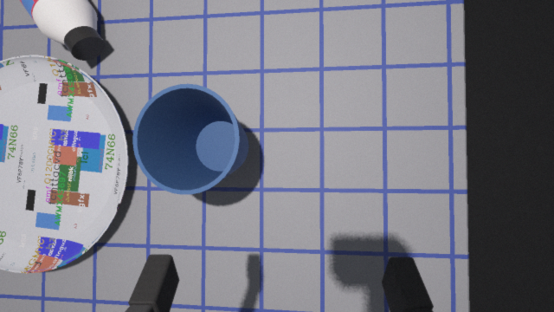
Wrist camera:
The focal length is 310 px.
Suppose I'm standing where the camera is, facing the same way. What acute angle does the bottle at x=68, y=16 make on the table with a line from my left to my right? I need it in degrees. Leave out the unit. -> 53
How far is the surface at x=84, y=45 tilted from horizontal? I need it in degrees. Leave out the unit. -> 90
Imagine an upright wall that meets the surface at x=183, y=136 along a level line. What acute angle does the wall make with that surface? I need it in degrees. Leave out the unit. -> 8
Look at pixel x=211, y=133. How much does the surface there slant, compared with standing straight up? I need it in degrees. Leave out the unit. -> 90
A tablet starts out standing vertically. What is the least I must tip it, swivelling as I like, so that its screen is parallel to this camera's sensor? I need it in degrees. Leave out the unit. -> 83
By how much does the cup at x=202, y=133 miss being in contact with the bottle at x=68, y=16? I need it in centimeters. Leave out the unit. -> 11.5
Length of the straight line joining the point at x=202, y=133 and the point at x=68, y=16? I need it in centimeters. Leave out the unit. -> 15.3
